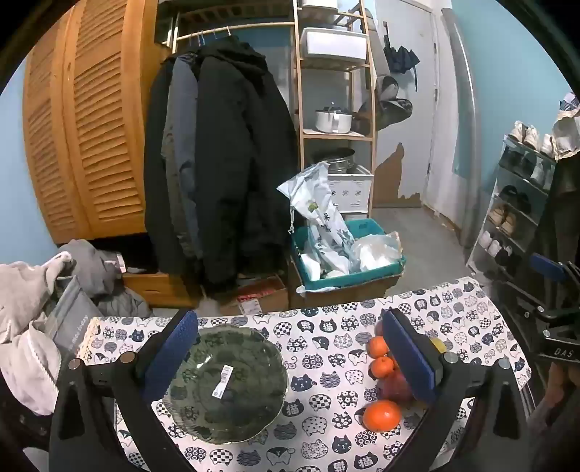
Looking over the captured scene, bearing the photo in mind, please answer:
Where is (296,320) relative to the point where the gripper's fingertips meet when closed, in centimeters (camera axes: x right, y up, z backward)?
(1.8, -13.0, -33.5)

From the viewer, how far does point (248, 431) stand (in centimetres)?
28.5

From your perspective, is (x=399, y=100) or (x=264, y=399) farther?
(x=399, y=100)

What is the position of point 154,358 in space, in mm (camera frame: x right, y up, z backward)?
(-53, -45, -68)

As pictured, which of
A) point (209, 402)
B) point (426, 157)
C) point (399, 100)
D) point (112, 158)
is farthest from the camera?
point (426, 157)

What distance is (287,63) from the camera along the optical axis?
79.1 cm

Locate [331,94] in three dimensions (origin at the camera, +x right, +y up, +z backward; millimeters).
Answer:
(209, 728, -890)

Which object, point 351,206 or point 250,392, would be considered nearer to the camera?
point 250,392

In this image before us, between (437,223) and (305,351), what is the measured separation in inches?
69.09

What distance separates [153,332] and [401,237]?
1.526m

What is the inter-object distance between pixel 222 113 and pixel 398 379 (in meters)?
0.708

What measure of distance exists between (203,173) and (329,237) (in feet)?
1.345

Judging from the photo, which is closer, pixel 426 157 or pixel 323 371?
pixel 323 371

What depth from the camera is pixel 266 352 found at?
38.4cm

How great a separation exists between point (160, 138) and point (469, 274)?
67.15 inches

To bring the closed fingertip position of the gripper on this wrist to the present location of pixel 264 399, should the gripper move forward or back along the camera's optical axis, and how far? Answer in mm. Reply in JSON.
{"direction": "forward", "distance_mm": 206}

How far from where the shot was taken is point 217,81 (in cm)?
45.4

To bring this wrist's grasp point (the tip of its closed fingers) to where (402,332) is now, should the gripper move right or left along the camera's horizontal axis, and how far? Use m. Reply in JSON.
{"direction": "right", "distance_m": 0.052}

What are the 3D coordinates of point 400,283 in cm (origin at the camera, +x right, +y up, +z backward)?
(60.1, -20.4, -108.3)

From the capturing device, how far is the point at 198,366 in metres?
0.393

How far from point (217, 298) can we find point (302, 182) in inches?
24.08

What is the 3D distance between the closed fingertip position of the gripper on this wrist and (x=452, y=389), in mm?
101

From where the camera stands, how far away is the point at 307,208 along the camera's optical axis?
608 mm

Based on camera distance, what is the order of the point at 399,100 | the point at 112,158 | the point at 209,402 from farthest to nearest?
1. the point at 399,100
2. the point at 112,158
3. the point at 209,402

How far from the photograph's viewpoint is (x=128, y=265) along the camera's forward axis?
0.851 m

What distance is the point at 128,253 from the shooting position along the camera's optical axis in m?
0.874

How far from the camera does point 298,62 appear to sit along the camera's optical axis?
1.983 feet
